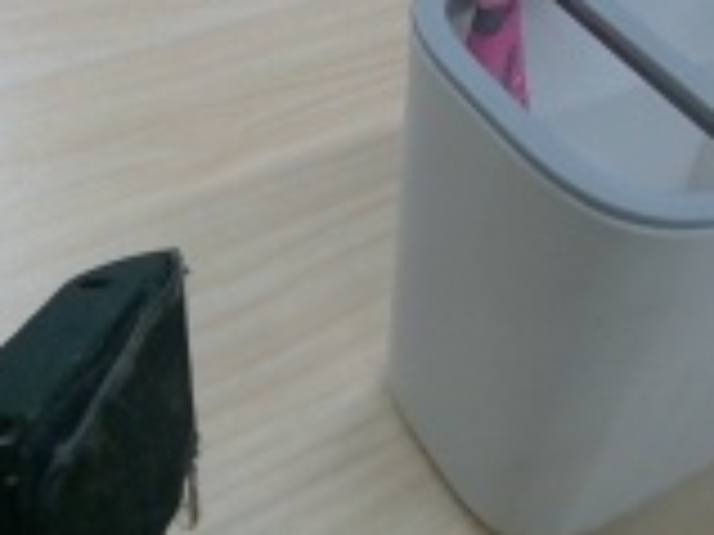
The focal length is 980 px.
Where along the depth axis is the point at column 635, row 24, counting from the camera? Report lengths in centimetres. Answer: 17.4
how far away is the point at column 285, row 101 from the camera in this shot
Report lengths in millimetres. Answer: 331
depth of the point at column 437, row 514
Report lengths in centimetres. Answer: 23.0
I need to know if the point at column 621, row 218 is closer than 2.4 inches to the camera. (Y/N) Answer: N.
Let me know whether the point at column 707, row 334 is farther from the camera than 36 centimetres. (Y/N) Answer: N.
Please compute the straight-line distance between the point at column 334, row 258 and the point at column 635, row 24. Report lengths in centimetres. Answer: 13.0
